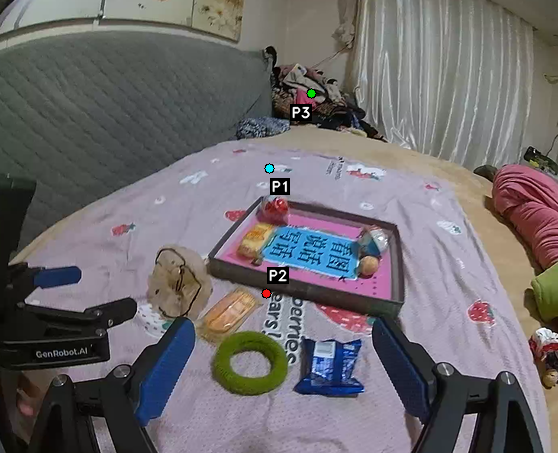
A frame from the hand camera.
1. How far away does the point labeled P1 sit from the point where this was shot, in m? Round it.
0.76 metres.
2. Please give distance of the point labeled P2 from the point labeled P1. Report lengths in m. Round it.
0.49 metres.
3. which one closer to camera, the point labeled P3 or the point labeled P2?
The point labeled P2.
